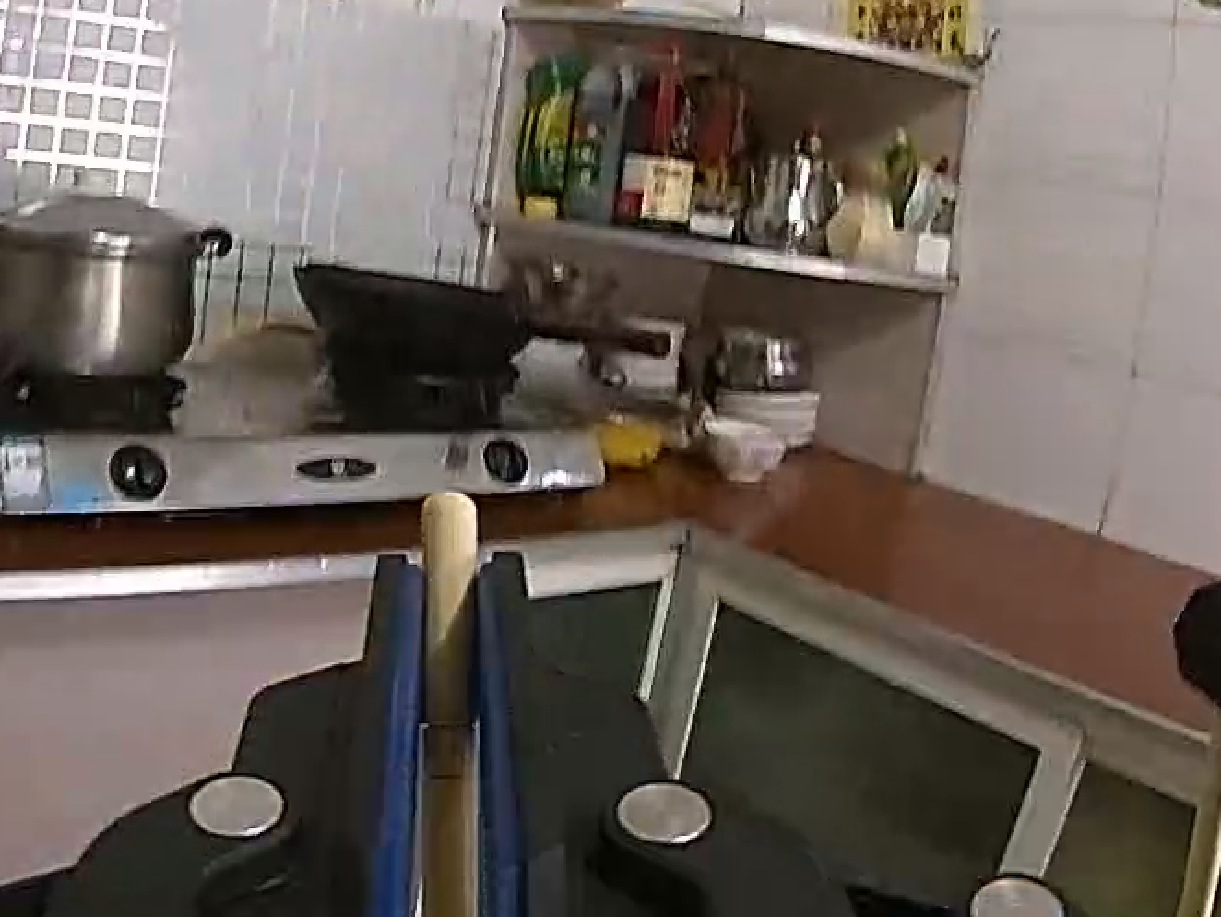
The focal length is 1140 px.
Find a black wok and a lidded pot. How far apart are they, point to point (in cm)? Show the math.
Black wok: at (430, 318), depth ≈ 128.2 cm
Lidded pot: at (80, 290), depth ≈ 106.6 cm
Gap in the image plane ≈ 33.8 cm
Depth gap = 128.2 - 106.6 = 21.6 cm
Distance = sqrt(gap in the image plane^2 + depth gap^2) = sqrt(33.8^2 + 21.6^2) = 40.1 cm
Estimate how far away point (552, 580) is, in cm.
121.1
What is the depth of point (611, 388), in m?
1.683
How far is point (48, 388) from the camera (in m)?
1.103
